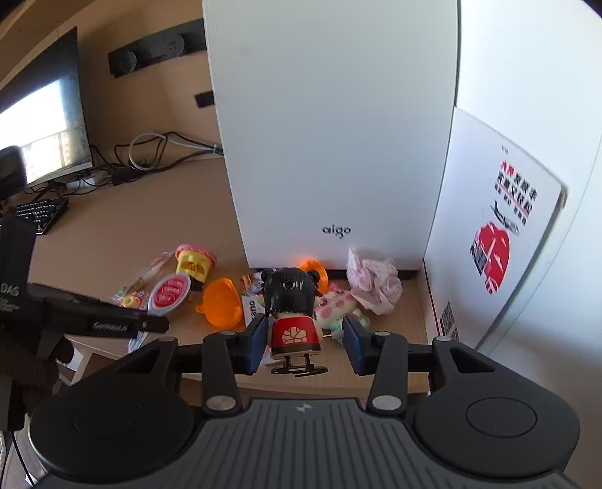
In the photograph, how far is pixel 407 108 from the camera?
19.6 cm

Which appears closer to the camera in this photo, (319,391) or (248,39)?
(248,39)

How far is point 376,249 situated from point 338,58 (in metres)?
0.19

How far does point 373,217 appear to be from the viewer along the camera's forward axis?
0.27 meters

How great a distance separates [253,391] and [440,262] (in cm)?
21.8

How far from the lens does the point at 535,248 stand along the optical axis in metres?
0.10

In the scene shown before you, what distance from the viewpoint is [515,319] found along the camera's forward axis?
0.12 m

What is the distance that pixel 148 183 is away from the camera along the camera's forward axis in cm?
63.1

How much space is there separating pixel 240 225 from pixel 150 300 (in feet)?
0.47

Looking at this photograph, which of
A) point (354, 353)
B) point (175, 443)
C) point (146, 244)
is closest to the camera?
point (175, 443)

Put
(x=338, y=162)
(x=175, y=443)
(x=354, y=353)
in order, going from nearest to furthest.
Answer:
(x=175, y=443) < (x=354, y=353) < (x=338, y=162)

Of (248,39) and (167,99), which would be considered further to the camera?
(167,99)

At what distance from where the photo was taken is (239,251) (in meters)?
0.40

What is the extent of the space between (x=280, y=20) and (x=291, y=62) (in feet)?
0.13

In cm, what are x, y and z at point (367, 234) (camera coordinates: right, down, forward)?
(6.3, -2.2, 28.1)

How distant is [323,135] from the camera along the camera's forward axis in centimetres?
22.2

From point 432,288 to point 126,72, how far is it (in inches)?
32.40

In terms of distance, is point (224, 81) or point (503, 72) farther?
point (224, 81)

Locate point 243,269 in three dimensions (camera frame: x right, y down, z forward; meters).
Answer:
(-0.085, 0.017, 0.369)

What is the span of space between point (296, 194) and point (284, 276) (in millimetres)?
137

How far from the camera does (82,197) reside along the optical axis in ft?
2.09

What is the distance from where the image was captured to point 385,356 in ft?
0.26

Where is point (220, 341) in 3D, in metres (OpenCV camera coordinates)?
(-0.029, 0.029, 0.089)
